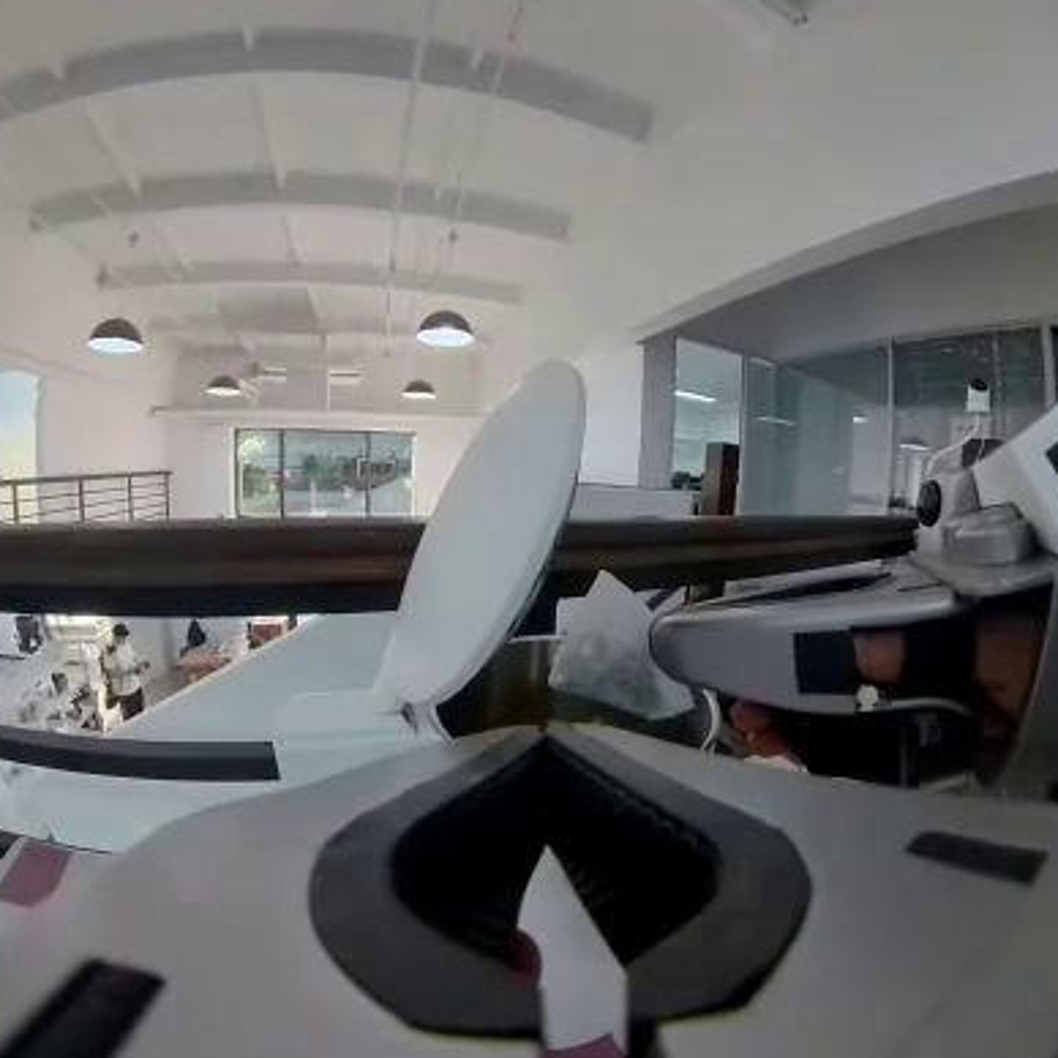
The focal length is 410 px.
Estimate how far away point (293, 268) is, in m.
4.059
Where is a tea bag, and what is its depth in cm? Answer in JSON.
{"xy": [603, 633], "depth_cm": 16.0}
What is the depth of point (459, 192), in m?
3.052
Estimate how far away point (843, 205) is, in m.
1.244
